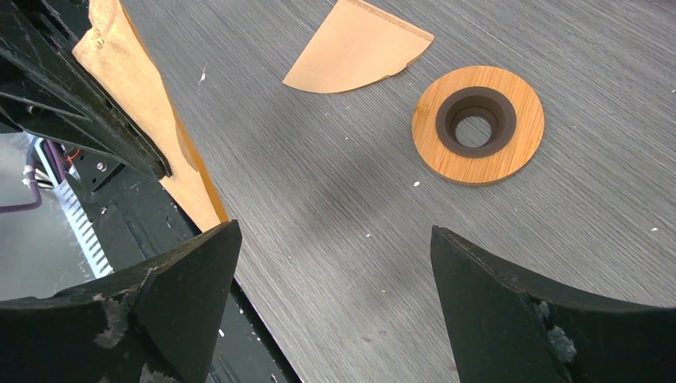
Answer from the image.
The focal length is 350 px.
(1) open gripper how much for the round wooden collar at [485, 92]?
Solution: ~9.9 centimeters
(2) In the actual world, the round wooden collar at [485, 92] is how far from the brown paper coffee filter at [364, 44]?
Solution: ~13.3 centimeters
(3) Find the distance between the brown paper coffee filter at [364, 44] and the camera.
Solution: ~34.4 centimeters
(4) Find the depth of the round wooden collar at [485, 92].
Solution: ~27.7 centimeters
